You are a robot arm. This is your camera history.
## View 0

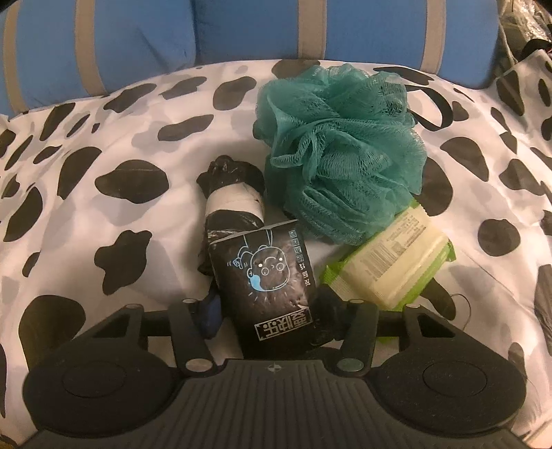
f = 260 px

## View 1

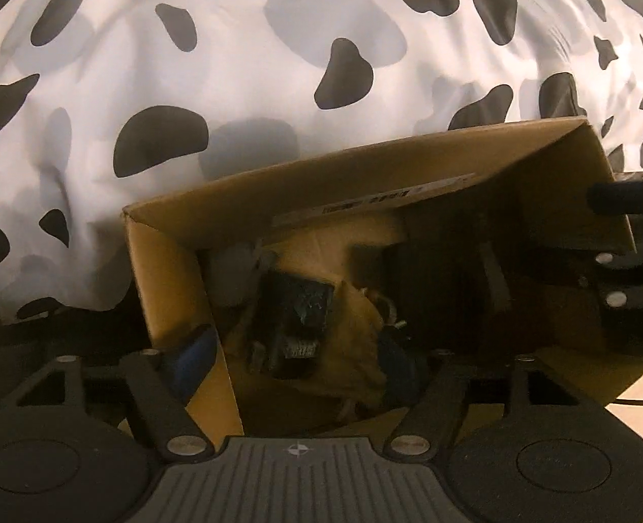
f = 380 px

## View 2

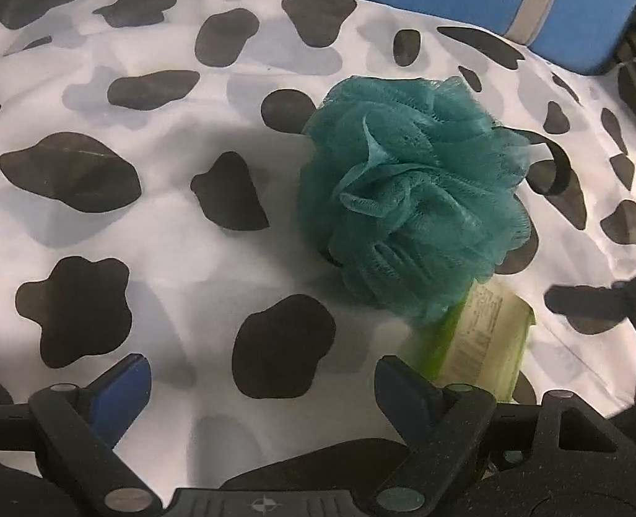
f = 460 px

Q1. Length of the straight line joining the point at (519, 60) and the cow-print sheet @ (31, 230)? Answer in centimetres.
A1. 47.2 cm

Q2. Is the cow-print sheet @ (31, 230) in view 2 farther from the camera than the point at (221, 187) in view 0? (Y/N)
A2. Y

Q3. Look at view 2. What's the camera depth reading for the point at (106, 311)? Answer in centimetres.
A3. 19.7 cm

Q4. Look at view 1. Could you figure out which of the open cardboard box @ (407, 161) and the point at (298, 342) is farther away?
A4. the point at (298, 342)

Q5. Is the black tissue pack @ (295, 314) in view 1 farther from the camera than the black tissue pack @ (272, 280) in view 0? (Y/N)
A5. Y

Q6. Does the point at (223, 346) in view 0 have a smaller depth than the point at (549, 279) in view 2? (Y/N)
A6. Y

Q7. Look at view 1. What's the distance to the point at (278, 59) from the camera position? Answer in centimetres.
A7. 17.4 cm

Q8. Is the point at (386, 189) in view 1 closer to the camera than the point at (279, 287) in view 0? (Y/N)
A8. N

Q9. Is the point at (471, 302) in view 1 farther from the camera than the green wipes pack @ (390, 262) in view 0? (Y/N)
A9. Y

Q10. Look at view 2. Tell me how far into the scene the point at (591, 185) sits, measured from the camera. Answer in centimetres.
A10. 36.8 cm

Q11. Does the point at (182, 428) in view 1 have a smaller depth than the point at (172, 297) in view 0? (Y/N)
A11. Y

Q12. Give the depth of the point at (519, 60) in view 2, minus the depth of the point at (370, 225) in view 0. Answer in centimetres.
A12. 28.0 cm

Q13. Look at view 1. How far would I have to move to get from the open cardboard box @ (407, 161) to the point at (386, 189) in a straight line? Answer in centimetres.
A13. 3.1 cm

